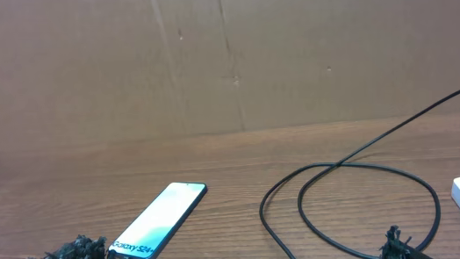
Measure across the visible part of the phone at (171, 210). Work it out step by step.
Real size ≈ 15.5 cm
Opposite edges: (128, 256), (197, 183)
Apparent size = sqrt((197 - 128)^2 + (256 - 183)^2) = 100 px
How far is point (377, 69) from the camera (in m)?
0.55
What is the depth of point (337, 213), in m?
0.37
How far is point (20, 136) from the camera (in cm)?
82.7
